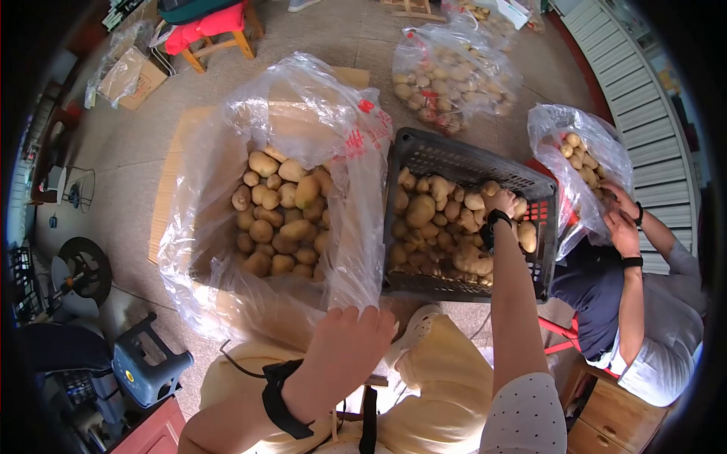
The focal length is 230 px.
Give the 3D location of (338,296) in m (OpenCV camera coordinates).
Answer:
(-0.040, 0.095, 0.380)

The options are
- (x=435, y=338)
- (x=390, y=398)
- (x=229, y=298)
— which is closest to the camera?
(x=229, y=298)

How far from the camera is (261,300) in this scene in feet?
1.189

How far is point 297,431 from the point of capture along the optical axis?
16.0cm

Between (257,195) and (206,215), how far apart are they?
0.154 meters

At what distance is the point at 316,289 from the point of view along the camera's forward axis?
398 millimetres

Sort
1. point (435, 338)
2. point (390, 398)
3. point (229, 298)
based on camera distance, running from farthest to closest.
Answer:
point (390, 398) → point (435, 338) → point (229, 298)

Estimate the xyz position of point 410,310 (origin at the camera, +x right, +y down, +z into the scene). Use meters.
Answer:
(0.154, 0.229, 0.714)

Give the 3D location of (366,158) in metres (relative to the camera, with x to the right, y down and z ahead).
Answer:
(0.008, -0.132, 0.366)

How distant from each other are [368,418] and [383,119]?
1.961 ft

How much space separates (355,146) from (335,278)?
0.724ft

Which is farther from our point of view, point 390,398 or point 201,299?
point 390,398

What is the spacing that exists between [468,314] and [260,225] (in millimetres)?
721

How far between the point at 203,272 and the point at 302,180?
0.996ft

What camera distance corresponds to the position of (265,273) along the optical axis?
0.518 metres

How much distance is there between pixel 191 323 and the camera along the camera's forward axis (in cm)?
38.4

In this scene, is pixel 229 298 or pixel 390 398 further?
pixel 390 398

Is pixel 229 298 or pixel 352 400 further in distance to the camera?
pixel 352 400

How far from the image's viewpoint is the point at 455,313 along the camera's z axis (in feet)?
2.411

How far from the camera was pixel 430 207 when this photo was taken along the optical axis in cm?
61.4

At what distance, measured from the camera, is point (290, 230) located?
0.489 metres

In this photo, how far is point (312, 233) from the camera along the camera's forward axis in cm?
53.7

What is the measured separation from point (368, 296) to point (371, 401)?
303 millimetres
